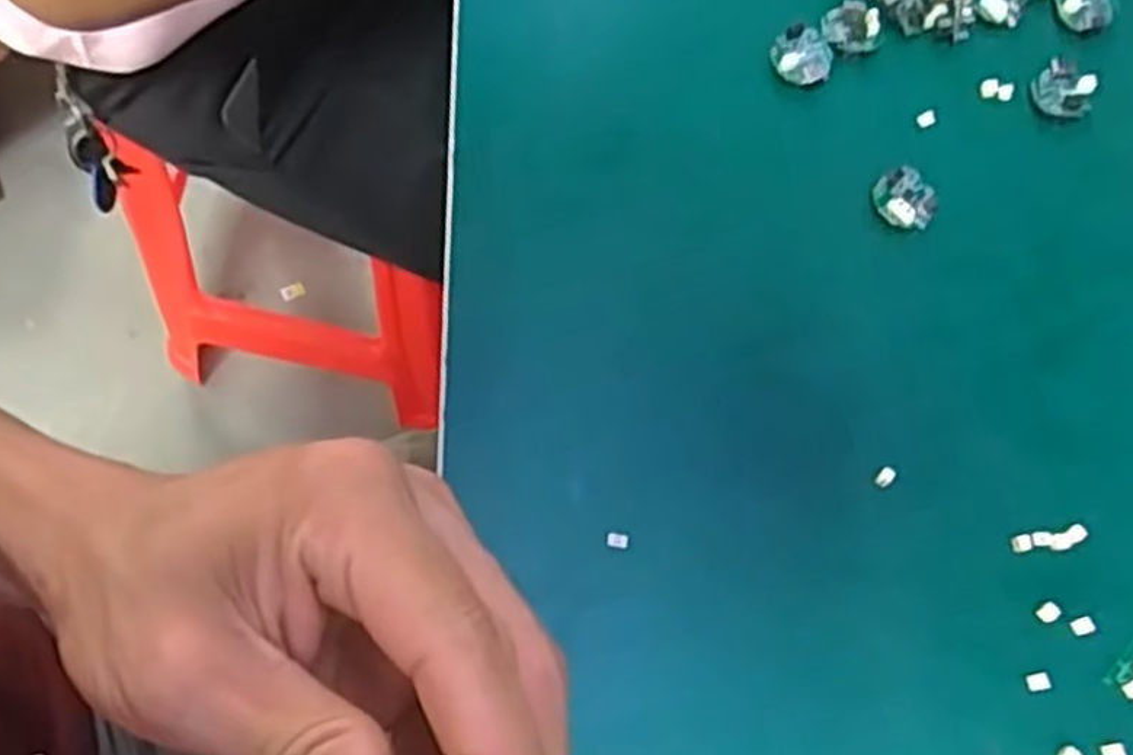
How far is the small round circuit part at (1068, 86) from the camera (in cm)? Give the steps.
Endpoints: (1031, 80), (1091, 107)
Physical size ≈ 2.6 cm
Size in pixels = √((1091 - 1031)² + (107 - 80)²) = 66 px
Focal length ≈ 1010 px
Depth = focal length · physical size / size in pixels = 1010 · 2.6 / 66 = 39.8 cm
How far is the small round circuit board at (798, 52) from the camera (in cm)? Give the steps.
Endpoints: (769, 56), (834, 56)
Physical size ≈ 2.6 cm
Size in pixels = 834 - 769 = 65 px
Depth = focal length · physical size / size in pixels = 1010 · 2.6 / 65 = 40.4 cm
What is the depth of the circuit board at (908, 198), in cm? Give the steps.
Endpoints: (870, 198), (936, 198)
Physical size ≈ 2.5 cm
Size in pixels = 936 - 870 = 66 px
Depth = focal length · physical size / size in pixels = 1010 · 2.5 / 66 = 38.3 cm
